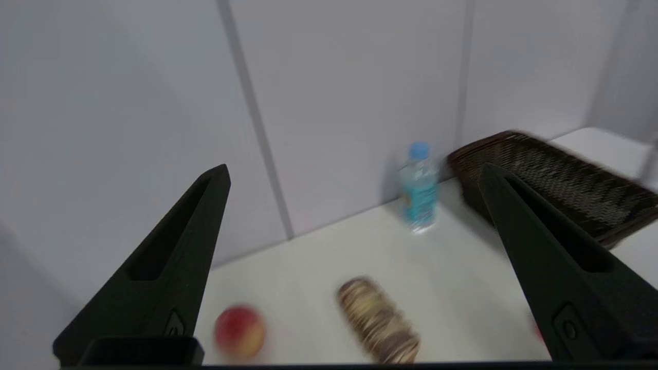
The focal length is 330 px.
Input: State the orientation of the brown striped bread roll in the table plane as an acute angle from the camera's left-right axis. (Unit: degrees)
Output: 64°
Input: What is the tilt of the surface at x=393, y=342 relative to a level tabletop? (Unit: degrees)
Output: 14°
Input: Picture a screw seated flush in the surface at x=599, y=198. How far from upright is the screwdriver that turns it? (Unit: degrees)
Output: 79°
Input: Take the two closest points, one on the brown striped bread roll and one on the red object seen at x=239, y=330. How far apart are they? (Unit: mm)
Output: 114 millimetres
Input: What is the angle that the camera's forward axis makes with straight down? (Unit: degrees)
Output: 55°
